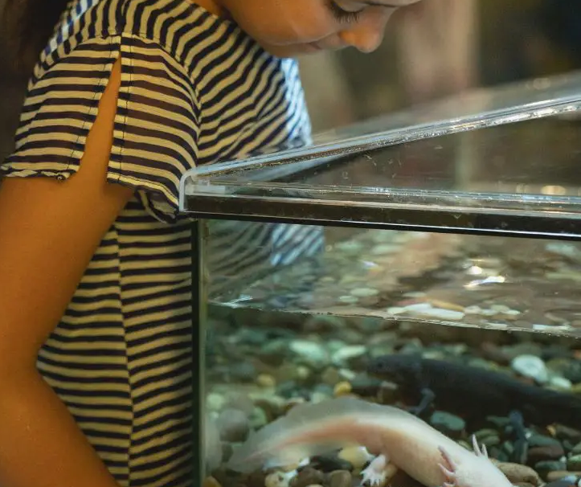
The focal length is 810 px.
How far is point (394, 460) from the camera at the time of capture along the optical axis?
63 cm

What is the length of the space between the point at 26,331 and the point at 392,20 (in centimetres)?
172

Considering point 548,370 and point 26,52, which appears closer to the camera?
point 548,370

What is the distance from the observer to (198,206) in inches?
23.4

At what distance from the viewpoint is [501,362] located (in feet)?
2.26

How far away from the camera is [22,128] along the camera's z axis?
0.67 m

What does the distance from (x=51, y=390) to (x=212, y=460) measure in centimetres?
15

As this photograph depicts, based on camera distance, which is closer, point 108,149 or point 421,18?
point 108,149

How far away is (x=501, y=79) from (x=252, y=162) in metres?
1.70

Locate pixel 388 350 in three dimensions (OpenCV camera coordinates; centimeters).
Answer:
(8, 9, 64)

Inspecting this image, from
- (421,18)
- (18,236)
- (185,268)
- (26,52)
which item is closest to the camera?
(18,236)

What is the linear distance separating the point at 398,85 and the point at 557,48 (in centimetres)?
43

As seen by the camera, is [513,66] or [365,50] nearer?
[365,50]

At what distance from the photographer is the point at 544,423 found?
2.23 ft

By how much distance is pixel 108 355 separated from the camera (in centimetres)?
71

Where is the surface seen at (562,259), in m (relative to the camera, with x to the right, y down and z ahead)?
(0.24, 0.01, 0.72)

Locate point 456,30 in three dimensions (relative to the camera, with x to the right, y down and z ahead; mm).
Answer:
(456, -588, 2243)

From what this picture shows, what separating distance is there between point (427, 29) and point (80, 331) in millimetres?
1773

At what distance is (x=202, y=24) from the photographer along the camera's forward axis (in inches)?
29.2

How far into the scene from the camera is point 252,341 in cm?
65

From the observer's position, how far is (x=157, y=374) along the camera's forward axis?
71 cm

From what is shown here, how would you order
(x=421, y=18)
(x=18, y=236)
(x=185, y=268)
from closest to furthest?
1. (x=18, y=236)
2. (x=185, y=268)
3. (x=421, y=18)

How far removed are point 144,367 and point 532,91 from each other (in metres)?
0.97
